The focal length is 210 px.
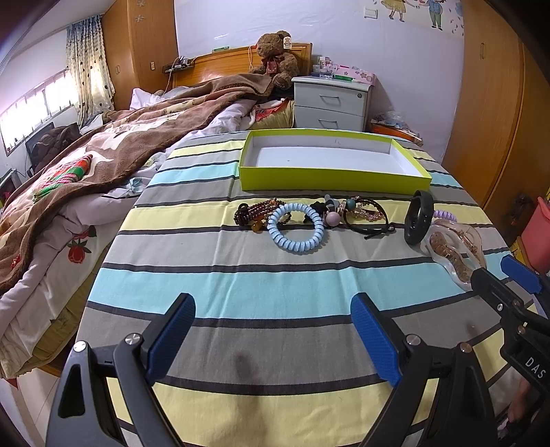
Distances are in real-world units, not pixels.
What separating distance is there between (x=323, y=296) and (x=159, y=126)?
100.0 centimetres

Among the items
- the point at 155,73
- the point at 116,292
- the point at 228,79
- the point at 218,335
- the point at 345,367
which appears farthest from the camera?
the point at 155,73

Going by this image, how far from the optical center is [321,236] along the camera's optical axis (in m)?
0.200

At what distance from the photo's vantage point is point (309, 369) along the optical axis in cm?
12.3

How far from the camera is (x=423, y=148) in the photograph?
3.663ft

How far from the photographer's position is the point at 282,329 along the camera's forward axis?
14.5 cm

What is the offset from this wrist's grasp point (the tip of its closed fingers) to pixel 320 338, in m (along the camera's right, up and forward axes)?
(0.036, -0.039, 0.008)

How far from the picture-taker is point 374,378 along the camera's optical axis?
0.112 metres

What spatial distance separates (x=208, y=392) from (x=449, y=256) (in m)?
0.261

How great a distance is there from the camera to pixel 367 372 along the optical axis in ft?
0.380

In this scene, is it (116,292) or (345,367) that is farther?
(116,292)

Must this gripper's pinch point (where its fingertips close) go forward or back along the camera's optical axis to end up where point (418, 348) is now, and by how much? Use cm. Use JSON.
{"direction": "back", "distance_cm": 7.0}

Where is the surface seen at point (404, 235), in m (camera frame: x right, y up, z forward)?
(0.150, 0.002, 0.206)

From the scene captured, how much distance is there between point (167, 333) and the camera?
76 millimetres

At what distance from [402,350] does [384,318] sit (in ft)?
0.071

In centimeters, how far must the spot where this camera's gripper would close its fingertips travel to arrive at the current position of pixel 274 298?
3.6

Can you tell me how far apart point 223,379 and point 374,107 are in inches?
62.24

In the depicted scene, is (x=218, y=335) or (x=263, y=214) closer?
(x=218, y=335)

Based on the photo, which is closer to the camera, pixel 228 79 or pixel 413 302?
pixel 413 302

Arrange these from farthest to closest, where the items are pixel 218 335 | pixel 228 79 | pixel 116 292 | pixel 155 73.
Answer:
1. pixel 155 73
2. pixel 228 79
3. pixel 116 292
4. pixel 218 335

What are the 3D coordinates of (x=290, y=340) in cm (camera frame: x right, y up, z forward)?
(1.4, -7.5, 13.9)

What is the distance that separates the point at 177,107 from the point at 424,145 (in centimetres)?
162.8

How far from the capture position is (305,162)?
31.1cm

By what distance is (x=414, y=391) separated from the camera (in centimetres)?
4.1

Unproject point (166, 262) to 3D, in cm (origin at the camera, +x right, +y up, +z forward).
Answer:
(-10.5, -2.5, 19.1)

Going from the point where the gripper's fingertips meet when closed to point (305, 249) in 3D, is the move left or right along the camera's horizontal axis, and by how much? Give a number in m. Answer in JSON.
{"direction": "right", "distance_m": 0.031}

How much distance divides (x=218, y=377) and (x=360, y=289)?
0.434ft
